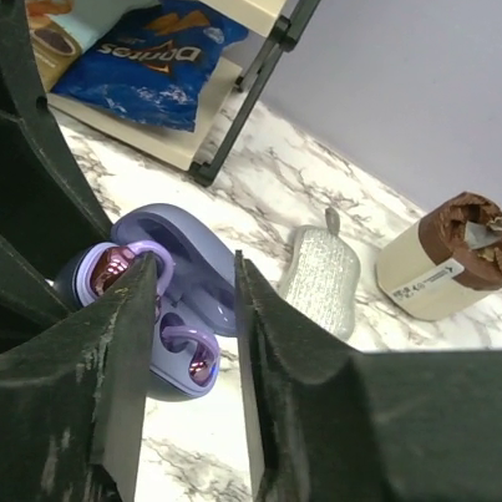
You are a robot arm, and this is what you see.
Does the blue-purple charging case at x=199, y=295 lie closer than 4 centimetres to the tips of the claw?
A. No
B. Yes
B
